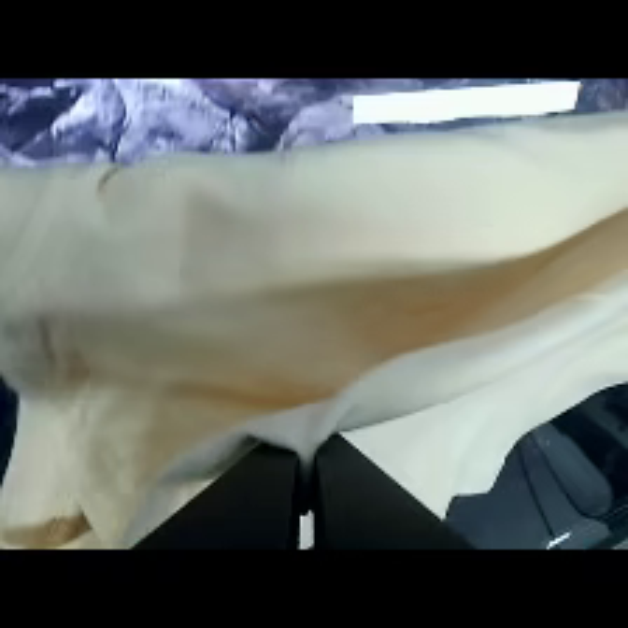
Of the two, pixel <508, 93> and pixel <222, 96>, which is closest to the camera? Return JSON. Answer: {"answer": "pixel <222, 96>"}
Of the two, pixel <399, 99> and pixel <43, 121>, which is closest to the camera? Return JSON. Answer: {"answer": "pixel <43, 121>"}
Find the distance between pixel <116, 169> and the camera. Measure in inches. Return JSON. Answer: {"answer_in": 8.2}
